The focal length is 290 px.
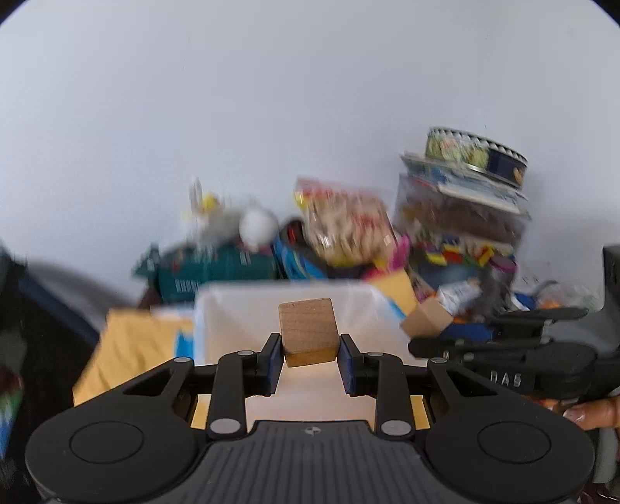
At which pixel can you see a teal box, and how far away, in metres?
(217, 271), 0.598 metres

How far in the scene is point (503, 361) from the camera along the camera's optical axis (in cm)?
13.4

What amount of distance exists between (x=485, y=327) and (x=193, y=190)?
0.479m

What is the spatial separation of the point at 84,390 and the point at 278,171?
0.649 m

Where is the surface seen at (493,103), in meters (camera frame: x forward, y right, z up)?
(0.677, 0.598, 0.564)

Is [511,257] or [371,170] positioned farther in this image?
[371,170]

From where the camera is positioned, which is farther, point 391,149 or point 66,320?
point 391,149

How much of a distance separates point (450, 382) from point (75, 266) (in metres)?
0.998

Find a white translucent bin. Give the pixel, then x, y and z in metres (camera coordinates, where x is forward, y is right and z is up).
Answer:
[233, 322], at (0.411, -0.113, -0.068)

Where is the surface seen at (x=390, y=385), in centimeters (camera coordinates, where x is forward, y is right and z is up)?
(8.0, 2.4, -3.3)

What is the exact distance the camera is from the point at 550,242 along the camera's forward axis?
1.826 ft

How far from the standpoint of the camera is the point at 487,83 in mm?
642

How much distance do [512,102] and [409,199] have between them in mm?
569

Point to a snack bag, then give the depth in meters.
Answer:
[349,225], 0.650 meters

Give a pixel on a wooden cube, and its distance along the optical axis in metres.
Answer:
[308, 332], 0.143 metres

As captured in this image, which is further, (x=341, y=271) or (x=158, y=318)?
(x=341, y=271)

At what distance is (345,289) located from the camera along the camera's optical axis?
1.458 feet

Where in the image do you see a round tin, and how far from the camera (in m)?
[477, 155], 0.480 m

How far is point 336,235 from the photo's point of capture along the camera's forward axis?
0.642 meters

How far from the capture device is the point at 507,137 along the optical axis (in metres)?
0.714

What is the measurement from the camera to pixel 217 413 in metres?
0.065

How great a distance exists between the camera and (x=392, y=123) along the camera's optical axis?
0.695 metres
